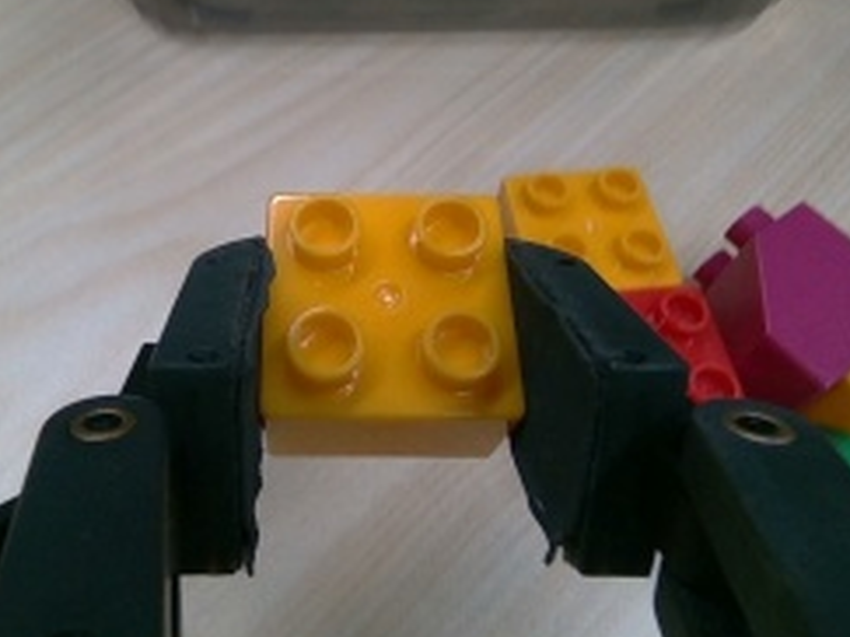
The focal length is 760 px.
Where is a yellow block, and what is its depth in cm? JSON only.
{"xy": [386, 327], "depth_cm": 9.6}
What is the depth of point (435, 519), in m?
0.150
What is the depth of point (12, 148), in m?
0.203
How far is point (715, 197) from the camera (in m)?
0.194
